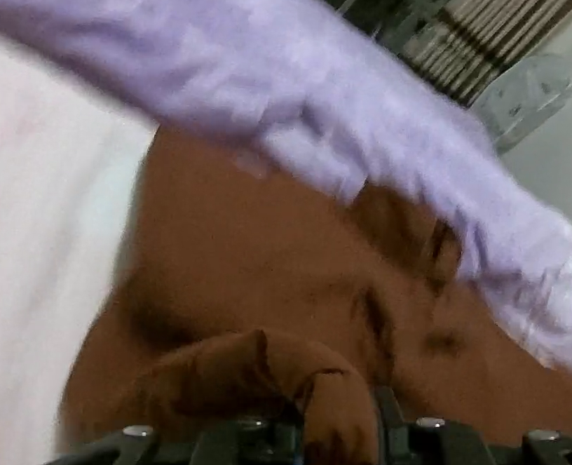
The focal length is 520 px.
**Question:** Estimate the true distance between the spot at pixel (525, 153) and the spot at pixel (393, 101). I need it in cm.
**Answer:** approximately 191.4 centimeters

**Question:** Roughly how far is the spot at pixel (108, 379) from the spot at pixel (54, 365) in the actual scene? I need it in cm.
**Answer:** approximately 3.2 centimeters

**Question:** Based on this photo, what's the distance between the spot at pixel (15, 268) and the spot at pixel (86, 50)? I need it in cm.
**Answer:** approximately 26.9 centimeters

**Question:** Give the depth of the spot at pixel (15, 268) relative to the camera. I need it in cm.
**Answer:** approximately 28.7 centimeters

